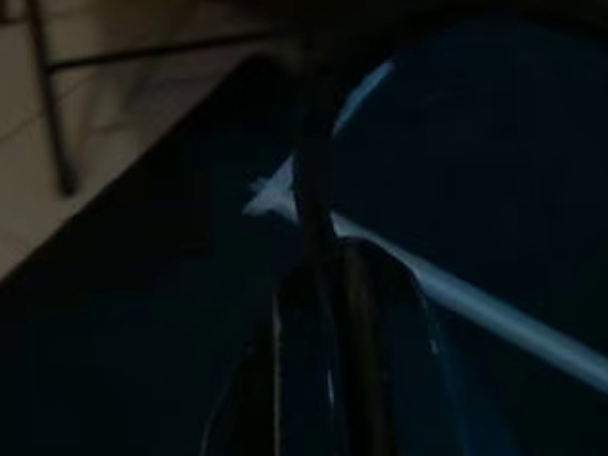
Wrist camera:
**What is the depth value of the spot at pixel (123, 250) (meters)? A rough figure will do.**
0.98

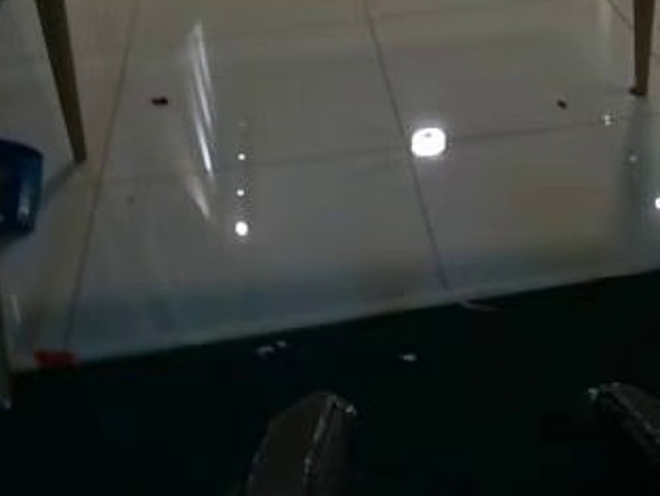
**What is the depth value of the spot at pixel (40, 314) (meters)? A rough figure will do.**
1.31

